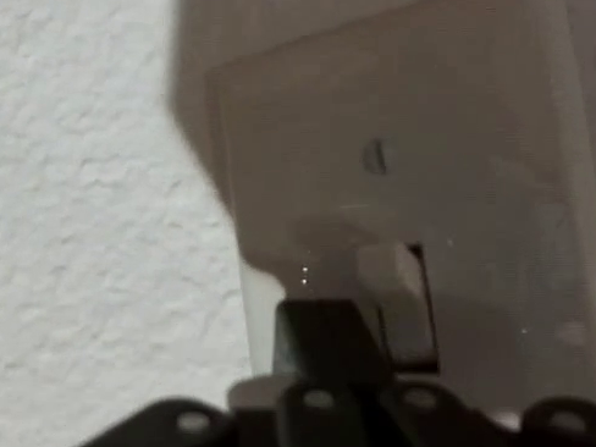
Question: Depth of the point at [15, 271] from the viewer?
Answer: 0.221 m, roughly.

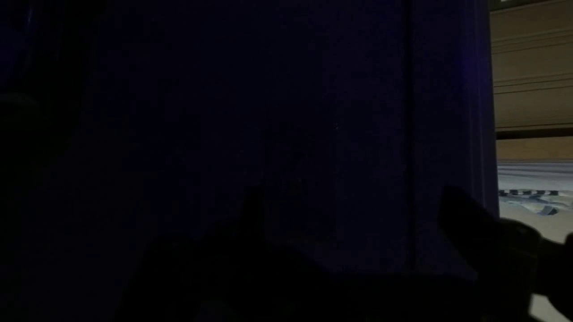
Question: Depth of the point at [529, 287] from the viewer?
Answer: 0.083 m, roughly.

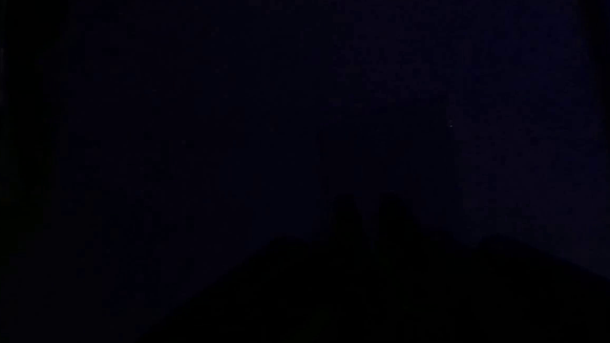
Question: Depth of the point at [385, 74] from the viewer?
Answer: 0.190 m, roughly.

